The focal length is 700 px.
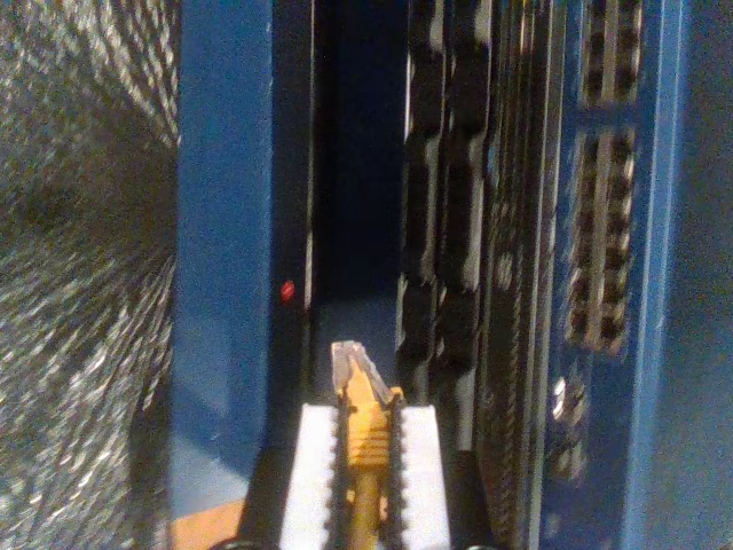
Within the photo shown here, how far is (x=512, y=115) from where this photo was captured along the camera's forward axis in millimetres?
307

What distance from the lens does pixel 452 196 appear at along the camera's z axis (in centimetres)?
33.1

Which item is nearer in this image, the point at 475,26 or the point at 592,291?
the point at 592,291

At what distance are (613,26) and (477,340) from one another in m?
0.146

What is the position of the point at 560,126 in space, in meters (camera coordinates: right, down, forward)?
(0.079, -0.062, 0.299)

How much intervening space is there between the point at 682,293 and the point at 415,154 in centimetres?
14.1

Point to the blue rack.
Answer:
[223, 229]

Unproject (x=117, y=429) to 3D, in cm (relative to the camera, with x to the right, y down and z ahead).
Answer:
(-14.0, 8.5, 38.0)

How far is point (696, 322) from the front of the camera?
0.304 meters

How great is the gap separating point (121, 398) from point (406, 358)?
6.13 inches

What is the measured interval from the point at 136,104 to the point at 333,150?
11.5cm

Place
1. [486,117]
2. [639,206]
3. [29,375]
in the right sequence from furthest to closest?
[29,375] → [486,117] → [639,206]

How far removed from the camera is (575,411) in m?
0.305

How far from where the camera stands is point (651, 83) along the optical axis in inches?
10.66

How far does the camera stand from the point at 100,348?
14.49 inches

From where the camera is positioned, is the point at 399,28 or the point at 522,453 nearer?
the point at 522,453

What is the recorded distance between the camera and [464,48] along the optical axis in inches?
12.79

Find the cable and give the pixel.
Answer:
[367, 430]

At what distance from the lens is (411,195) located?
355 mm
